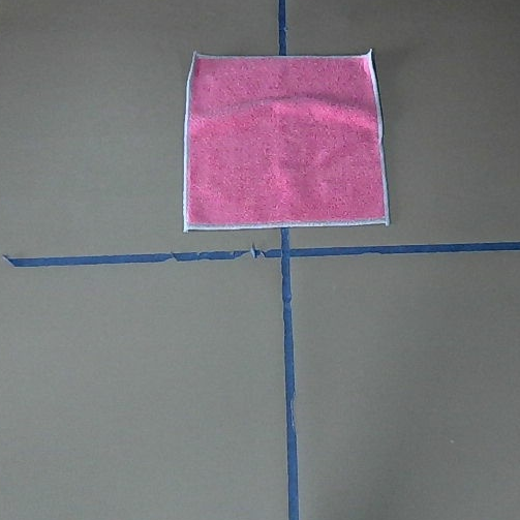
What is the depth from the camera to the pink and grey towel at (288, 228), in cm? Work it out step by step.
True span ≈ 24.3 cm
Edges: (185, 232), (390, 223)
Span in pixels = √((390 - 185)² + (232 - 223)²) = 205 px
Focal length ≈ 710 px
Distance = focal length × true span / span in pixels = 710 × 24.3 / 205 = 84.2 cm
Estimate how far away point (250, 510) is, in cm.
72.3
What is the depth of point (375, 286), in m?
0.823
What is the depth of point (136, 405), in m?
0.759
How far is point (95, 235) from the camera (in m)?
0.837
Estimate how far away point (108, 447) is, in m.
0.743
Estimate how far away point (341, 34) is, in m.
0.964
